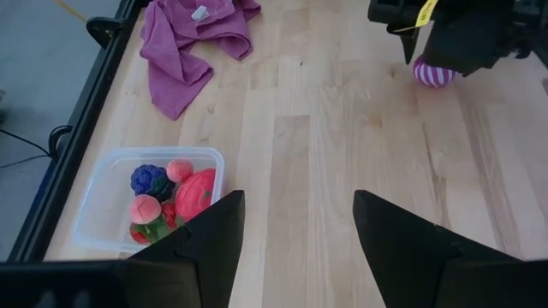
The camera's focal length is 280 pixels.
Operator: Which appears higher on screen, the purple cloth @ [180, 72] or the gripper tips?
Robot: the purple cloth @ [180, 72]
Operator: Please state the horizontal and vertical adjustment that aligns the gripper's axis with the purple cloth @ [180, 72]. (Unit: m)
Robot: left by 0.164; up by 0.032
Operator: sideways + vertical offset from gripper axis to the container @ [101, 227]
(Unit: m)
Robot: left by 0.229; down by 0.144
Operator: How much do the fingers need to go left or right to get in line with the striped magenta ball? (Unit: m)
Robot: right by 0.181
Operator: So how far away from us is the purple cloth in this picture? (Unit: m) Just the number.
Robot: 0.437
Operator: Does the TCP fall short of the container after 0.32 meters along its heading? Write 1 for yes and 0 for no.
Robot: 0
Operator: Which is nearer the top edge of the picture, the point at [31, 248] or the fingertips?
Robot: the fingertips
